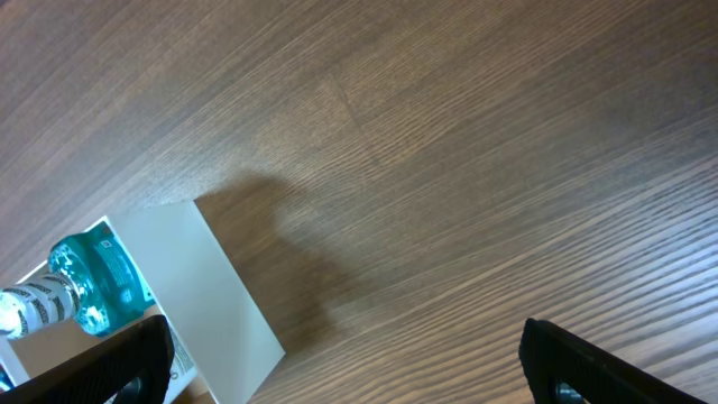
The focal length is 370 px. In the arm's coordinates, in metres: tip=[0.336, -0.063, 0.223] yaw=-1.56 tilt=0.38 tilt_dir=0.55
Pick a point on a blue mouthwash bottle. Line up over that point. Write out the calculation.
Blue mouthwash bottle: pixel (93, 290)
Where the gripper would land: (410, 213)
Error right in the image ≈ -0.205 m
Error up in the image ≈ -0.043 m
Image right, in the arm's axes = (cos(yaw), sin(yaw)) = (cos(-1.56), sin(-1.56)) = (0.011, -1.000)
Image up, in the arm's axes = (-sin(yaw), cos(yaw)) = (1.000, 0.011)
Move = error right · image right + error up · image up = -0.205 · (0.011, -1.000) + (-0.043) · (1.000, 0.011) = (-0.045, 0.205) m
Target = tip + move = (0.336, -0.063) + (-0.045, 0.205) = (0.291, 0.142) m
Length of the move = √((-0.045)² + 0.205²) = 0.210 m
Lined up to begin with (within 0.02 m)? 0.210 ≥ 0.02, so no
